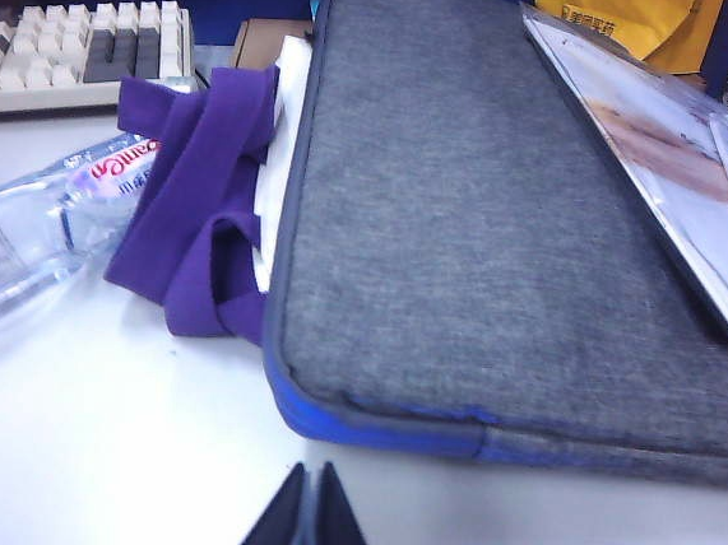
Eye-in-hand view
Should someone behind the camera, looking the same way, grab the bottle at (32, 232) with their right or left hand if they want to reach across their body?
=> Right.
If a printed copy of the photo were rotated by 180 degrees once, where would the bottle at (32, 232) be, left or right?
=> Right.
